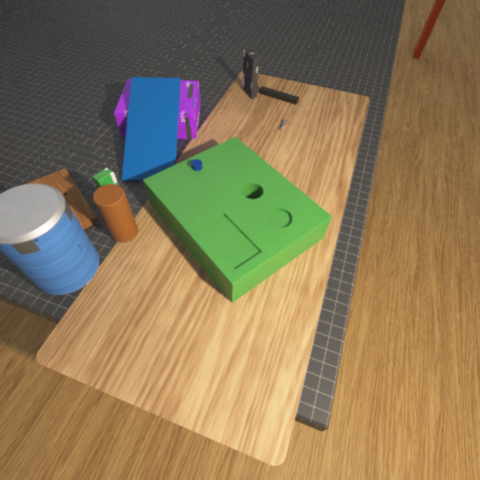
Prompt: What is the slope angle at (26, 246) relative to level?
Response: 90 degrees

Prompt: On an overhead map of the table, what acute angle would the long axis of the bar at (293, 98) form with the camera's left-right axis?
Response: 28 degrees

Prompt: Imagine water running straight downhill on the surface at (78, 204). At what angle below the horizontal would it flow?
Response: 0 degrees

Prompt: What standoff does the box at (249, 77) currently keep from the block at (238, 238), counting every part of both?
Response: 18 cm

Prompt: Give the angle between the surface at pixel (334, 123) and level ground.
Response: 0 degrees

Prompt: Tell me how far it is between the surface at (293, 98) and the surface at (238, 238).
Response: 37 cm

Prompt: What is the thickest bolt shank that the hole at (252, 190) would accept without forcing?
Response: 3 cm

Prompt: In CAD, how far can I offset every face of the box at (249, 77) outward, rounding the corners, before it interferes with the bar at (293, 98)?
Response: 1 cm

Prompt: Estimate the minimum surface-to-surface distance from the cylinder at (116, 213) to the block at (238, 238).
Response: 3 cm

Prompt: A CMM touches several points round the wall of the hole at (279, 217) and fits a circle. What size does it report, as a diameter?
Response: 3 cm

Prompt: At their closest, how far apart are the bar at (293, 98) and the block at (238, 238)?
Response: 19 cm

